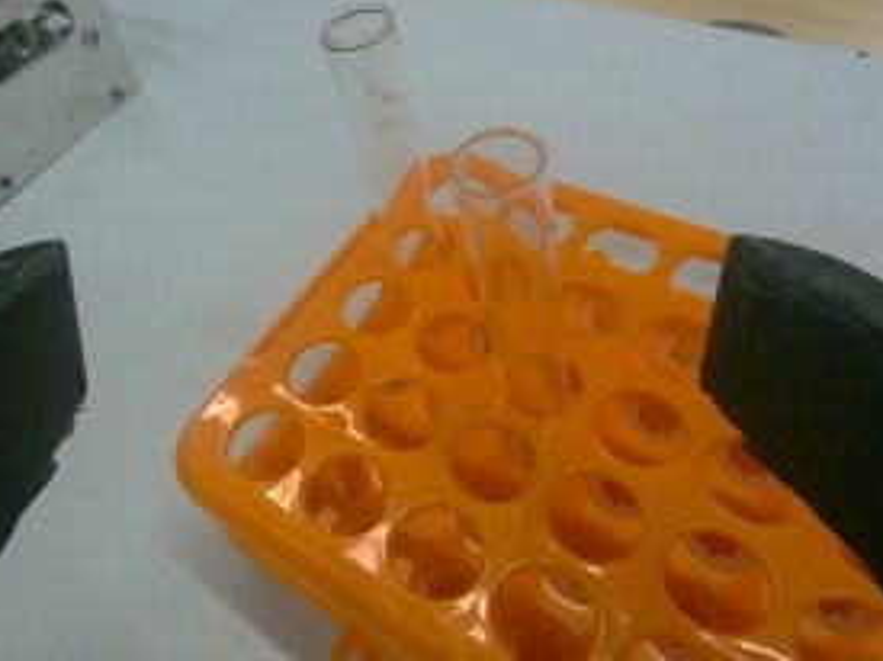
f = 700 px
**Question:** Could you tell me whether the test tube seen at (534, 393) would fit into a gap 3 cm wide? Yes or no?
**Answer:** yes

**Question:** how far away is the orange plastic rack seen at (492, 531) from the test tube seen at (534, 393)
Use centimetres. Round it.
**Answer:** 3

